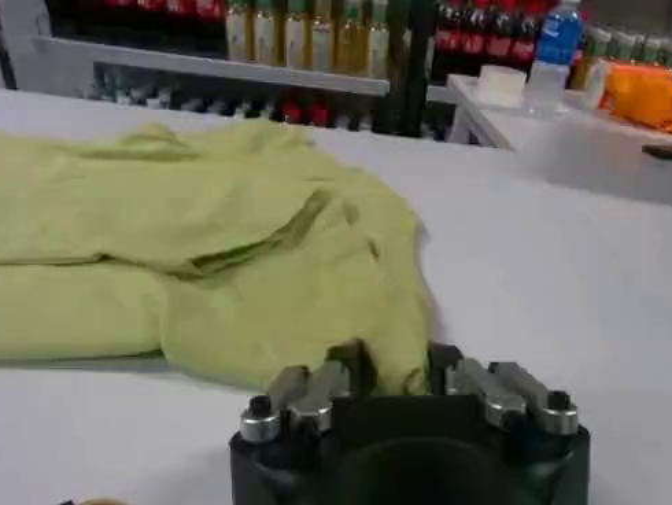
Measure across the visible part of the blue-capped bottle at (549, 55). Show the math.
Real size ~ 6.2 cm
Endpoints: (536, 52), (572, 62)
Size in pixels = sqrt((572 - 536)**2 + (62 - 52)**2) = 37 px
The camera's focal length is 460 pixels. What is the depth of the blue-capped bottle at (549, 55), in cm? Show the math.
Distance from the camera = focal length * real size / size in pixels = 460 * 6.2 / 37 = 77.1 cm
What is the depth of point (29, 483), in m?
0.161
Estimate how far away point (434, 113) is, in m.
1.379
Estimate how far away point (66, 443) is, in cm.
17.5
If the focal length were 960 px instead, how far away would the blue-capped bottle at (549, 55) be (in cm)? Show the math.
Distance from the camera = focal length * real size / size in pixels = 960 * 6.2 / 37 = 160.9 cm
